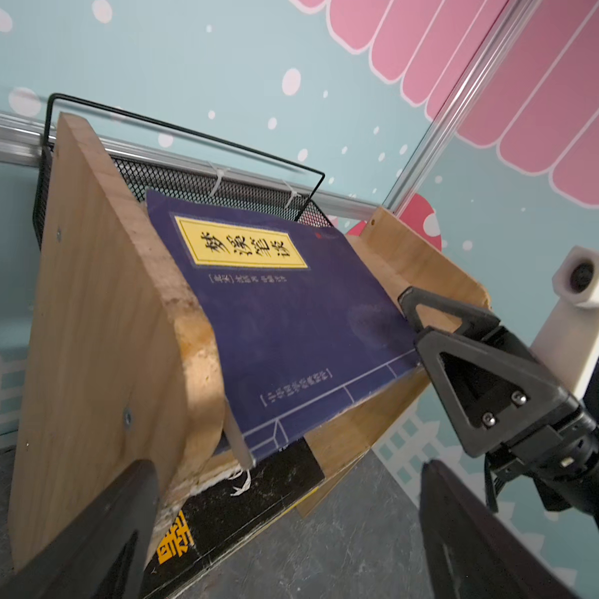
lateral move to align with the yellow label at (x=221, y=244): Left: 1.4 inches.
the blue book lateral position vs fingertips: Right: 0.7 inches.
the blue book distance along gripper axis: 3.9 inches.
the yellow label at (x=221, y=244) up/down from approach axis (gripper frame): Up: 0.8 inches.
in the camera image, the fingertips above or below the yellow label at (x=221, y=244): Below.
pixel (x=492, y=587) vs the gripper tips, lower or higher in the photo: Lower.
